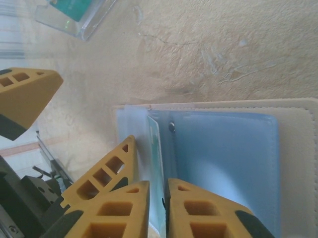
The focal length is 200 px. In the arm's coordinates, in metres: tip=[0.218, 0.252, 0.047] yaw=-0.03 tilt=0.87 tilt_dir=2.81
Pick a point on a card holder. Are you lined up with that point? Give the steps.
Card holder: pixel (223, 158)
Spot straight below the gripper: (200, 167)
Error right in the image ≈ 0.015 m
Error up in the image ≈ 0.010 m
Image right, in the arm's axes = (cos(yaw), sin(yaw)) = (cos(-0.03), sin(-0.03)) = (1.000, -0.030)
Image up, in the arm's axes = (-sin(yaw), cos(yaw)) = (0.030, 1.000)
Move = error right × image right + error up × image up = 0.015 × (1.000, -0.030) + 0.010 × (0.030, 1.000) = (0.015, 0.010) m
New position = tip + move = (0.218, 0.252) + (0.015, 0.010) = (0.233, 0.262) m
Length of the move = √(0.015² + 0.010²) = 0.018 m
Lined up (within 0.02 m)? 0.018 < 0.02, so yes
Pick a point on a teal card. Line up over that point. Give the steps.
Teal card: pixel (155, 154)
Spot straight below the gripper: (200, 167)
Error right in the image ≈ -0.032 m
Error up in the image ≈ 0.000 m
Image right, in the arm's axes = (cos(yaw), sin(yaw)) = (cos(-0.03), sin(-0.03)) = (1.000, -0.030)
Image up, in the arm's axes = (-sin(yaw), cos(yaw)) = (0.030, 1.000)
Move = error right × image right + error up × image up = -0.032 × (1.000, -0.030) + 0.000 × (0.030, 1.000) = (-0.032, 0.001) m
New position = tip + move = (0.218, 0.252) + (-0.032, 0.001) = (0.186, 0.253) m
Length of the move = √((-0.032)² + 0.001²) = 0.032 m
Lined up before moving (within 0.02 m)? 0.032 ≥ 0.02, so no
